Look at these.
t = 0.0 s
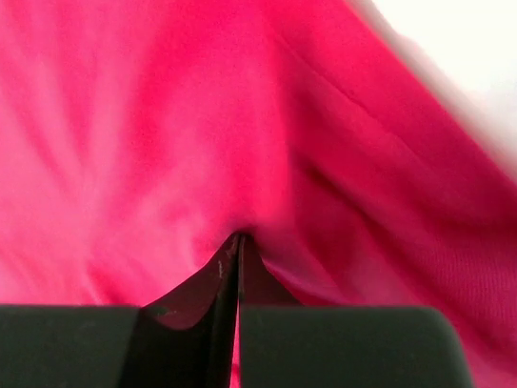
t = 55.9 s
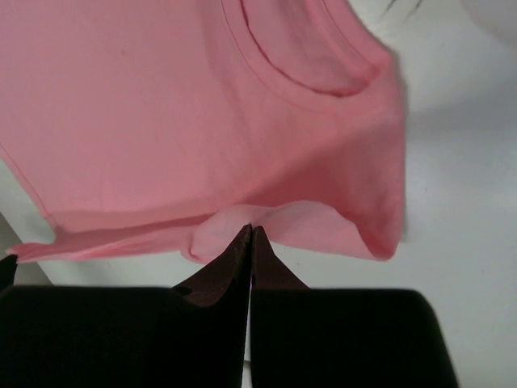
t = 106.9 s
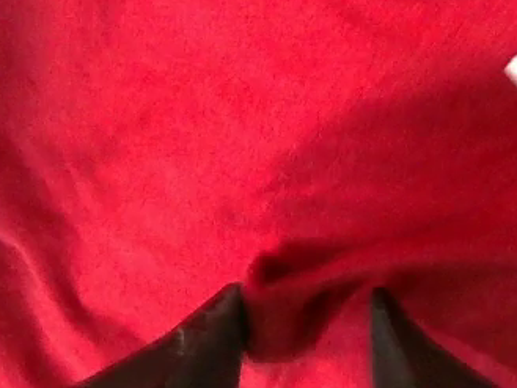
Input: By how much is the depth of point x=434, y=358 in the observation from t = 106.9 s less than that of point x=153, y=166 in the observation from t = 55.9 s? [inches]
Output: 10.3 inches
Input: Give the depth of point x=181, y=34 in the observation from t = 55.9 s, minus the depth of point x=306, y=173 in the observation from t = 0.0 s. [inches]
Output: 5.1 inches
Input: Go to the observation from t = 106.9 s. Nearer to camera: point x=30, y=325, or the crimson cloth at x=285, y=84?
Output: the crimson cloth at x=285, y=84
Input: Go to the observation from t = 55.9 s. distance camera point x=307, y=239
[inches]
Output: 11.8 inches
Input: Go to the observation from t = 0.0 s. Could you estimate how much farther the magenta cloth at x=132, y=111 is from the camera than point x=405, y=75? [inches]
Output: 1.6 inches
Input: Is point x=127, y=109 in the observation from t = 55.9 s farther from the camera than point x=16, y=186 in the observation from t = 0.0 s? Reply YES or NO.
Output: YES
